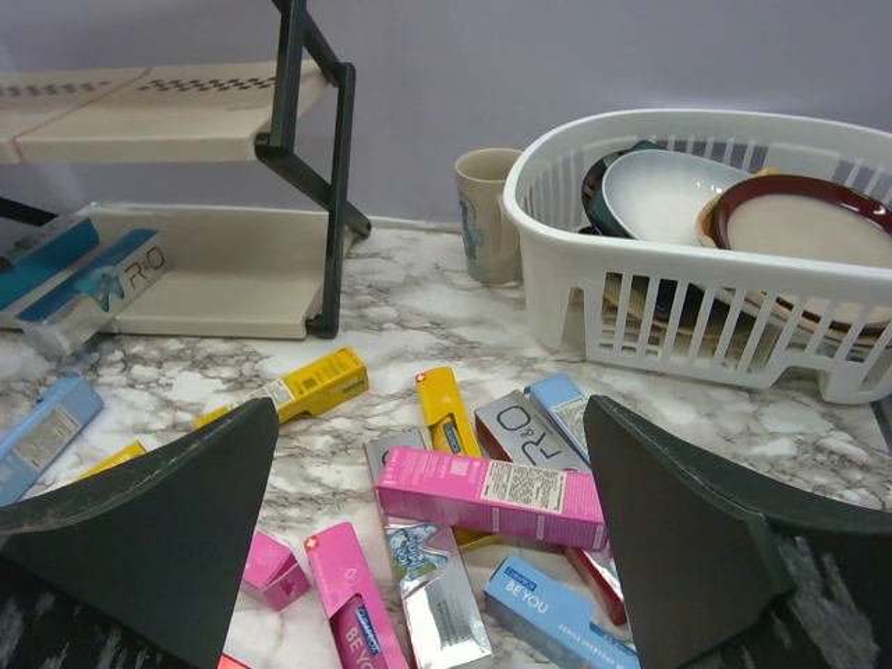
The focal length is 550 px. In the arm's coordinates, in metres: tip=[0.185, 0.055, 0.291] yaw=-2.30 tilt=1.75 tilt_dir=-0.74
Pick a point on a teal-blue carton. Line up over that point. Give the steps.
Teal-blue carton: pixel (531, 605)
Going straight down, the gripper lands: below the picture
Gap right in the picture ≈ 0.042 m
Gap up in the picture ≈ 0.056 m
Picture right, in the arm's axes = (cos(yaw), sin(yaw)) = (cos(-2.30), sin(-2.30)) = (-0.666, -0.746)
Picture up, in the arm's axes = (-sin(yaw), cos(yaw)) = (0.746, -0.666)
Move = gap right · picture right + gap up · picture up = 0.042 · (-0.666, -0.746) + 0.056 · (0.746, -0.666) = (0.014, -0.069) m
Goal = tip + move = (0.185, 0.055) + (0.014, -0.069) = (0.199, -0.014) m
Distance to move = √(0.014² + (-0.069)²) = 0.070 m
Lined up before the move (within 0.02 m)? 0.070 ≥ 0.02, so no
